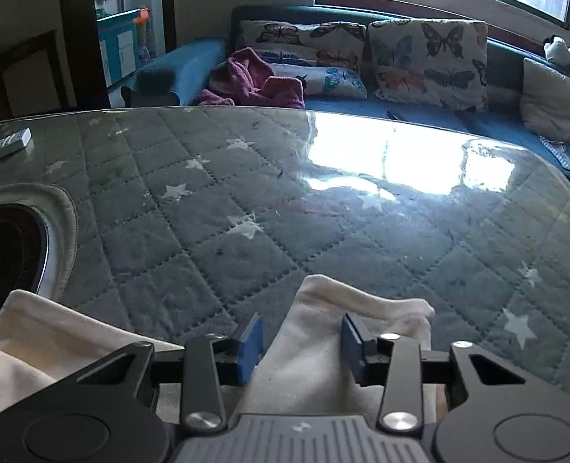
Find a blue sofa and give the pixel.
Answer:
(407, 114)

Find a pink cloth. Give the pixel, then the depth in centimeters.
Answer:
(255, 81), 123.5 centimeters

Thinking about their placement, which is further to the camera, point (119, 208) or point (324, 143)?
point (324, 143)

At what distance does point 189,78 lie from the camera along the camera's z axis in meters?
1.122

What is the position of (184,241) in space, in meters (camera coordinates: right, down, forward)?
(-0.070, 0.007, 0.227)

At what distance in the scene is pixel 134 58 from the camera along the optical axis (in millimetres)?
2842

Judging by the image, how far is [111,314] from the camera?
0.592 feet

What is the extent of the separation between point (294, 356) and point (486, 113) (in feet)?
5.725

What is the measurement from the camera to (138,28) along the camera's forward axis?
271.7 centimetres

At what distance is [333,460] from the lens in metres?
0.047

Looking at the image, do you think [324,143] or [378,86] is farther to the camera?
[378,86]

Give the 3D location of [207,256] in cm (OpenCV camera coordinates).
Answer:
(-5.1, 1.6, 21.7)

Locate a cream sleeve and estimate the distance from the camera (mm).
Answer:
(328, 335), 165 mm

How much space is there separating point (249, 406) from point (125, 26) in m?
3.409

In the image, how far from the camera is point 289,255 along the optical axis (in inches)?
8.63

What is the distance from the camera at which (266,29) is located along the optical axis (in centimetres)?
140.7

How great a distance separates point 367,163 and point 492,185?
0.134m

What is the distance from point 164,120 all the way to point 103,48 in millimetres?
2740

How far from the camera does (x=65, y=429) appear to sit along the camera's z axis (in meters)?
0.047

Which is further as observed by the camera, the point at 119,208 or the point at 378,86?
the point at 378,86
